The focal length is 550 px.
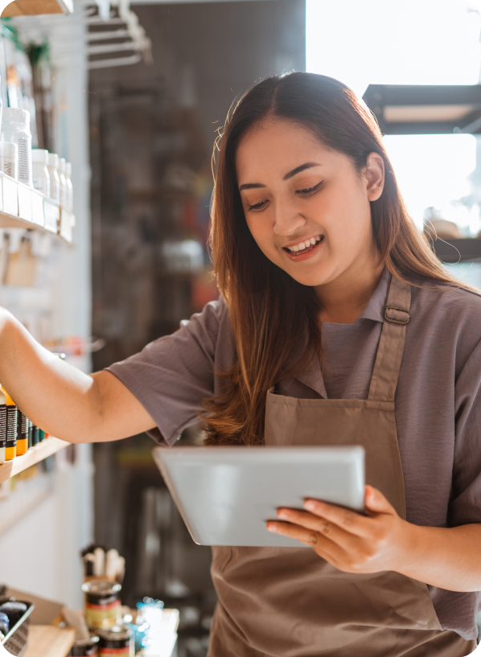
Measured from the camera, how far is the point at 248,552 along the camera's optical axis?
1.08 m

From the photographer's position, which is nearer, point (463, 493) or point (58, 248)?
point (463, 493)

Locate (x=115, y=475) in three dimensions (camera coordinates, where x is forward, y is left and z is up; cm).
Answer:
(260, 59, -69)

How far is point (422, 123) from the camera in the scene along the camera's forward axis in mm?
1705

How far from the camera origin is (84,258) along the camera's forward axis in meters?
2.60

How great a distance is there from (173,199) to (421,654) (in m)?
2.09

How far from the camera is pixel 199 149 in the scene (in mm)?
2560

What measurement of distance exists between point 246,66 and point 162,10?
485 mm

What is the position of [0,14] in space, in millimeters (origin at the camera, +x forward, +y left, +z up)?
(1102, 479, 626)

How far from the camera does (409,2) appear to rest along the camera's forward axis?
7.56ft

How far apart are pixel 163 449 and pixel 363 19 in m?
2.28

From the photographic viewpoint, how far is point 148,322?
8.51 ft

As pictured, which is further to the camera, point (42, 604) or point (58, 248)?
point (58, 248)

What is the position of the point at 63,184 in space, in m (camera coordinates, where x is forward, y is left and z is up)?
(1.26, 0.40, 0.33)

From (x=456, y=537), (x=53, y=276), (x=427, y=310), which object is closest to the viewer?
(x=456, y=537)

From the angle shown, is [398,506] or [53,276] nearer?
[398,506]

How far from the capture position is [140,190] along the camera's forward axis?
8.50 ft

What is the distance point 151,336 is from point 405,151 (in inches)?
53.5

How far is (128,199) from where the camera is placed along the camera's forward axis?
2.60m

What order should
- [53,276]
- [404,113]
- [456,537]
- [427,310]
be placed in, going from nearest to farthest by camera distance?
[456,537]
[427,310]
[404,113]
[53,276]

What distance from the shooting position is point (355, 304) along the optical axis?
1.16m

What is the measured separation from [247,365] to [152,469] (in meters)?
1.58

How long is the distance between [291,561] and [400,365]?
424 mm
